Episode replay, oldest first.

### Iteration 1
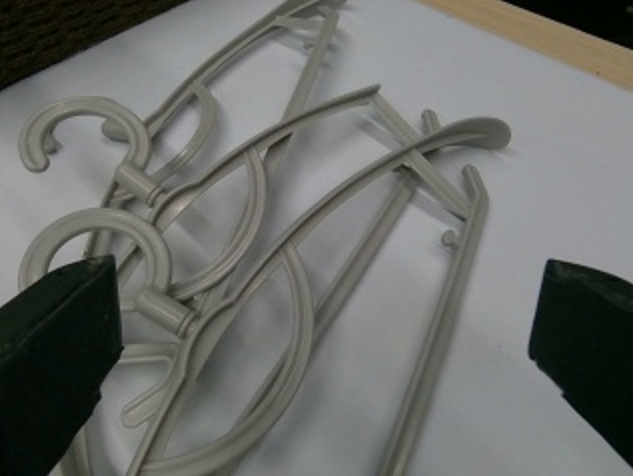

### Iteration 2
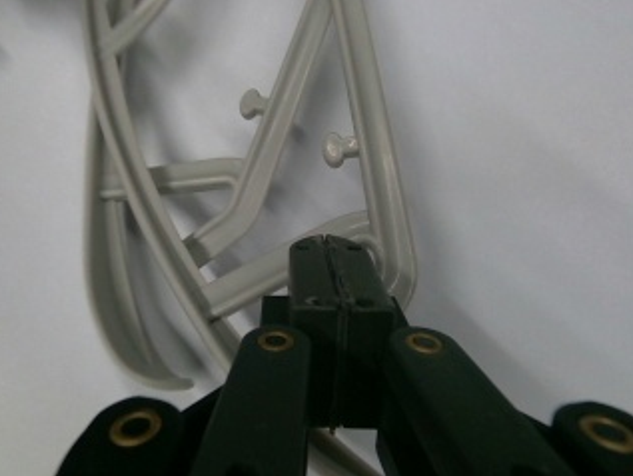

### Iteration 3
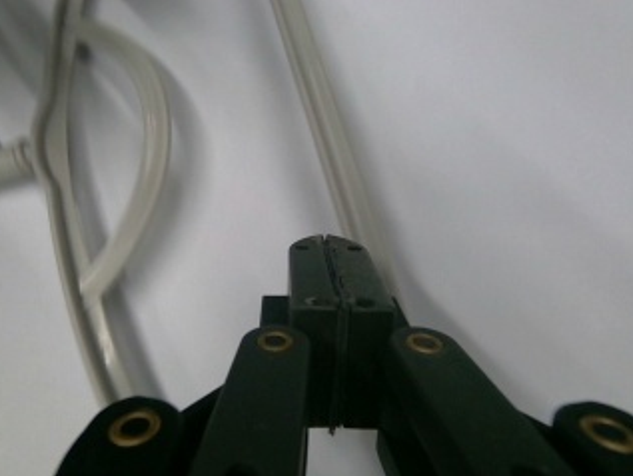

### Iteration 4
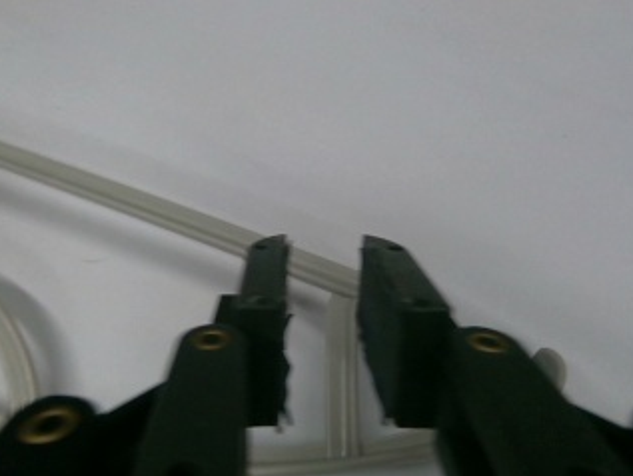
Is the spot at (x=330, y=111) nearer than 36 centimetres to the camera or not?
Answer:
yep
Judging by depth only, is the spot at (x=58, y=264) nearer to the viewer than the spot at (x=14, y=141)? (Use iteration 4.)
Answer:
yep
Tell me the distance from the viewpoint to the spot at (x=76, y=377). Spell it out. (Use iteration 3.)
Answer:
thirteen centimetres
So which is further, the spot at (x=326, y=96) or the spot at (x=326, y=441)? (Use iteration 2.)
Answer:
the spot at (x=326, y=96)
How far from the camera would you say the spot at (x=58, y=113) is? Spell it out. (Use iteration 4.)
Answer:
twenty-two centimetres
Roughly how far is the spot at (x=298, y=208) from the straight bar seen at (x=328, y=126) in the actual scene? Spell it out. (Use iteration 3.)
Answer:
four centimetres
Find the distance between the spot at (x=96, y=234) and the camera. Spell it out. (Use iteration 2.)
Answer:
fourteen centimetres
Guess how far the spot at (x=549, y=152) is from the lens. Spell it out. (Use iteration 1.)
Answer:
thirty centimetres
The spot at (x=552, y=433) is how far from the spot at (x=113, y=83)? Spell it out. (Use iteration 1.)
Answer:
thirty-seven centimetres
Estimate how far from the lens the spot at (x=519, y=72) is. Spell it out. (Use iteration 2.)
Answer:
seventeen centimetres
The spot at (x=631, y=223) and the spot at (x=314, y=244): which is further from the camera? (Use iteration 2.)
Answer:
the spot at (x=631, y=223)
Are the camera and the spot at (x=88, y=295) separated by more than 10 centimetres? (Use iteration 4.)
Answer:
yep
